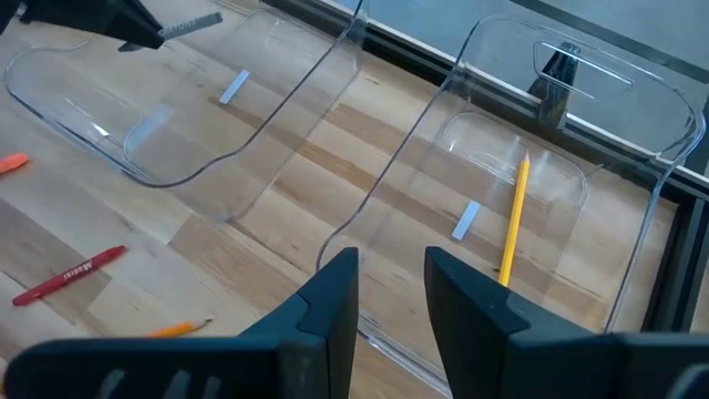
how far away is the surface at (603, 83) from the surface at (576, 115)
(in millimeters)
42 millimeters
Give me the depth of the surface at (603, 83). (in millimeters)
359 millimeters
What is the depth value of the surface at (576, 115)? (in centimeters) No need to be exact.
36 centimeters
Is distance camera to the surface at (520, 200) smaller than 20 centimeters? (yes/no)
no
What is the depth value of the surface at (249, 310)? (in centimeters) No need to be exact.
30 centimeters
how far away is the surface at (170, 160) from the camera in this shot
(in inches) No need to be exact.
13 inches
